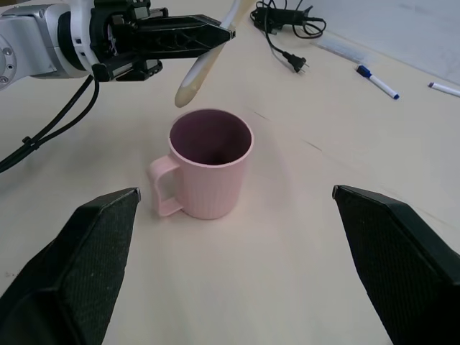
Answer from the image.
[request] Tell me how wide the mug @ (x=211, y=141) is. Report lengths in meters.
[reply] Roughly 0.078 m.
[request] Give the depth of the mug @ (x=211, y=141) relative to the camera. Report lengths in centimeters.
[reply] Roughly 31.6 cm.
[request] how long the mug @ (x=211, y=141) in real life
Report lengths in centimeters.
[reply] Roughly 11.4 cm.
